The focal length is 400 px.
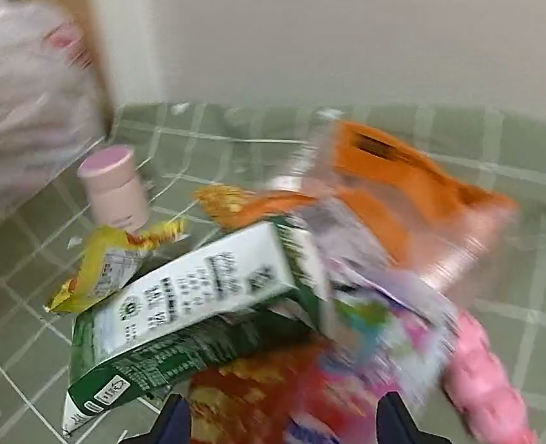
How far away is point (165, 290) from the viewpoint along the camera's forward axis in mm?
201

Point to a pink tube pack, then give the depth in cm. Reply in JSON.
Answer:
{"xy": [483, 386], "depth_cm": 16.2}

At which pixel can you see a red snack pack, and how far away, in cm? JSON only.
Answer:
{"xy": [257, 418], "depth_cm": 14.5}

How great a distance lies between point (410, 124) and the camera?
263mm

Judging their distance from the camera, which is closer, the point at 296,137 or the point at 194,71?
the point at 296,137

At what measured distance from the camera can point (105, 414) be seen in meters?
0.191

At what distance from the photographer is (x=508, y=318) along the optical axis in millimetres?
198

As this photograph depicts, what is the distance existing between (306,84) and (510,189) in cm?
18.7

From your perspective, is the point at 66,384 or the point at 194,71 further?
the point at 194,71

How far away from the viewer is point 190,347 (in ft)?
0.589

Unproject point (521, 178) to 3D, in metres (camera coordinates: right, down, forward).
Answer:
(0.154, -0.035, 0.216)

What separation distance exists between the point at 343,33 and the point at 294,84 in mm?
68

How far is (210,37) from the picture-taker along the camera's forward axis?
1.183 ft

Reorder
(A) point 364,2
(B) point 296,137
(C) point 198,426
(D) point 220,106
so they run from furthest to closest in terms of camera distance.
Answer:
(D) point 220,106 > (B) point 296,137 > (A) point 364,2 > (C) point 198,426

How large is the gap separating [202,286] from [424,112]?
0.190 metres

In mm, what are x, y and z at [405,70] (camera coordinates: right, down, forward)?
(97, -118, 274)

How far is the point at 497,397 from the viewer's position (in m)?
0.154

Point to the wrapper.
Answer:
[109,270]

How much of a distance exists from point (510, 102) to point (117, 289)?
282 mm

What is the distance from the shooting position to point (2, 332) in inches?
9.86
